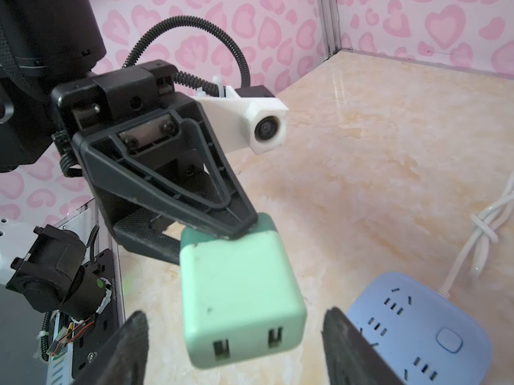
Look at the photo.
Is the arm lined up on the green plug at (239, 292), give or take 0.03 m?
Yes.
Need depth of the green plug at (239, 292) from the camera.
0.090 m.
